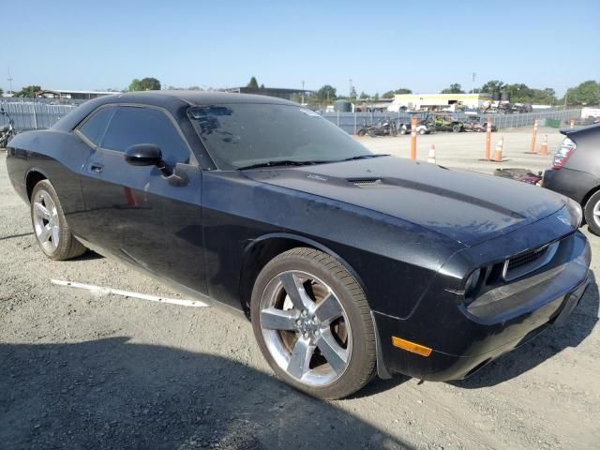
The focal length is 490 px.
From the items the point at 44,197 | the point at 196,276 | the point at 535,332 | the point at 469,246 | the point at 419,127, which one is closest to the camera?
the point at 469,246

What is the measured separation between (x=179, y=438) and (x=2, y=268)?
3.05 meters

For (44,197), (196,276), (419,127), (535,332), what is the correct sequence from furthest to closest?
(419,127), (44,197), (196,276), (535,332)

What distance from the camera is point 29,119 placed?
58.1ft

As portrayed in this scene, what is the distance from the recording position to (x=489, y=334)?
206 centimetres

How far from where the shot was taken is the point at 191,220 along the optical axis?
9.50 feet

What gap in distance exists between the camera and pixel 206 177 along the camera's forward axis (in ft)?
9.41

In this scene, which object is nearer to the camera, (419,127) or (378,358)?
(378,358)

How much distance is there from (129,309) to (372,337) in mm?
2052

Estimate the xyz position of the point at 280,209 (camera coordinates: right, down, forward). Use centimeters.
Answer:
(-10, -8, 250)

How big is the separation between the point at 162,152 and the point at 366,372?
1.90m

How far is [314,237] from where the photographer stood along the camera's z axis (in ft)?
7.69

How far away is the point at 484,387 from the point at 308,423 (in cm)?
100

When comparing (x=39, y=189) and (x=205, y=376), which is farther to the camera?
(x=39, y=189)

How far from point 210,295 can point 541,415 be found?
6.19ft

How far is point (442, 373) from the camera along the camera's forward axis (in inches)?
84.0

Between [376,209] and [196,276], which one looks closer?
[376,209]

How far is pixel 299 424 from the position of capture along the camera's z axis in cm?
231

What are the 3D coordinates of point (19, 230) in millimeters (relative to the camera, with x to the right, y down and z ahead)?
(-3161, 58, 5543)

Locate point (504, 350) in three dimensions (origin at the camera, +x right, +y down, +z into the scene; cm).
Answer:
(94, 57, 225)

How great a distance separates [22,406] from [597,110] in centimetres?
6726

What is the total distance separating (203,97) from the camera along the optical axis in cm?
353

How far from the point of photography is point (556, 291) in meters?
2.43
